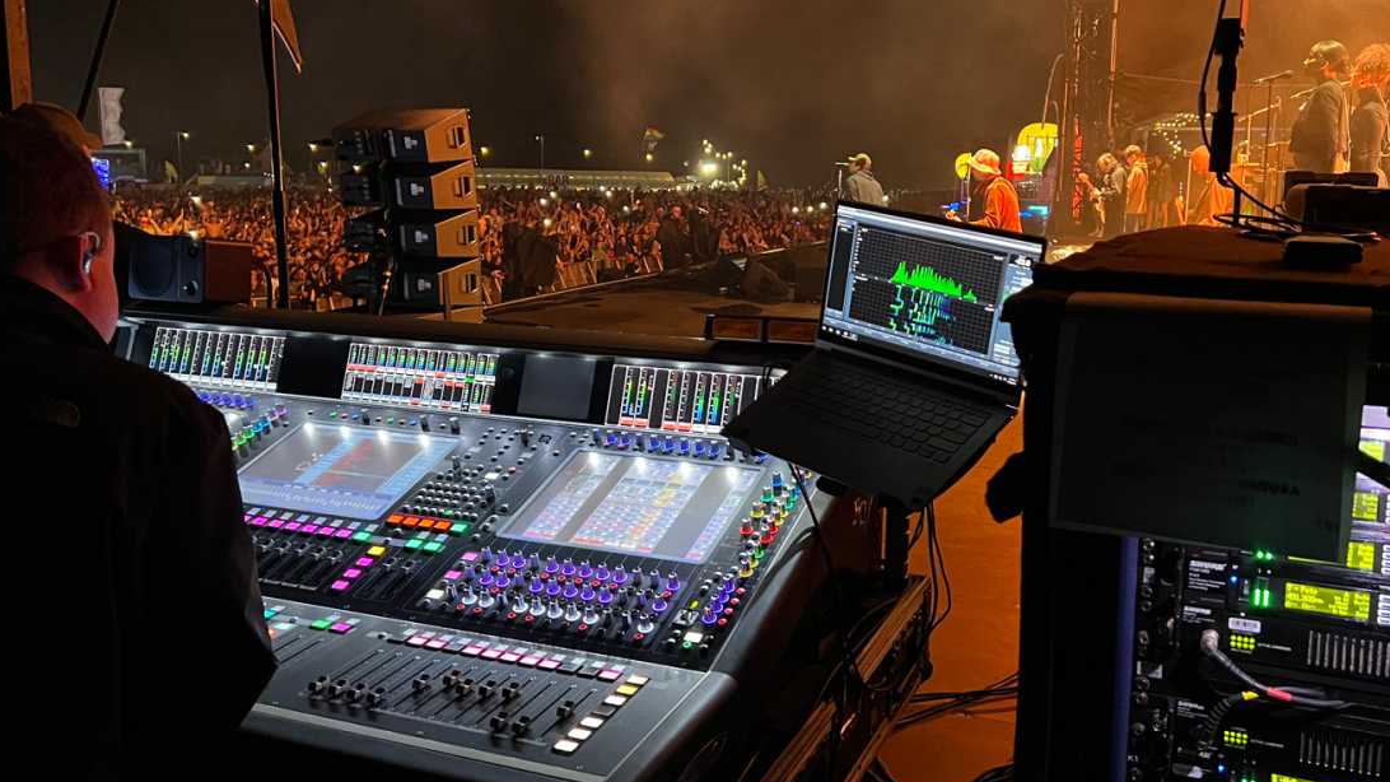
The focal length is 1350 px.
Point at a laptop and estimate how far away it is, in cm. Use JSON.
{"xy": [901, 357], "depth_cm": 198.8}
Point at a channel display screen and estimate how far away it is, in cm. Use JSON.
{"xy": [638, 506], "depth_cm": 199.2}
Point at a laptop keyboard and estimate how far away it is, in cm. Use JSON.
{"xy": [886, 409], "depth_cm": 190.5}
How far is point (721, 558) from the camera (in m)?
1.870
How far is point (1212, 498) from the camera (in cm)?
115.4
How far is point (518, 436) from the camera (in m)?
2.168
